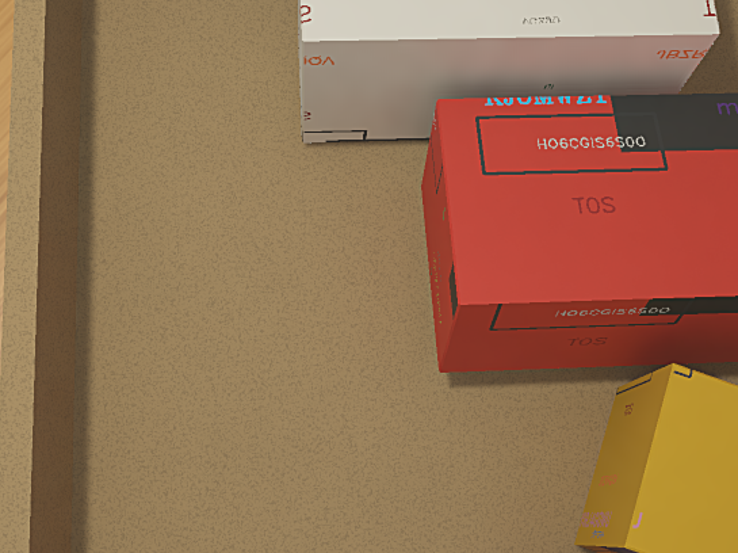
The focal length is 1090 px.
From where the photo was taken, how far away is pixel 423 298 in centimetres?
47.9

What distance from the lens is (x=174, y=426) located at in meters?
0.46

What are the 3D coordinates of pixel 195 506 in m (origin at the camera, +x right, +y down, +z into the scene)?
(-0.071, 0.095, 0.453)

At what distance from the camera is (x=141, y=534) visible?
0.45 meters

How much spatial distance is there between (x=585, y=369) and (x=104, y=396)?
206mm

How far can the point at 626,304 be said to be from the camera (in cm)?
40.0

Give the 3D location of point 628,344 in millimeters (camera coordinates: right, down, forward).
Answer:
(103, 27, 436)

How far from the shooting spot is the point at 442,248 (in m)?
0.43

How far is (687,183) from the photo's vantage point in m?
0.42

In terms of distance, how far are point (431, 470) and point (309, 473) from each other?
2.02 inches

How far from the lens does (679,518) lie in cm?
39.1

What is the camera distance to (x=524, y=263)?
40.0 centimetres

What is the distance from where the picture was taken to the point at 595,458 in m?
0.47

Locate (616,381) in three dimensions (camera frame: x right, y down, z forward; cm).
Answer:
(10.7, 4.5, 47.6)

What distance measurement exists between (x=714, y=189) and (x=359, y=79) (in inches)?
5.65
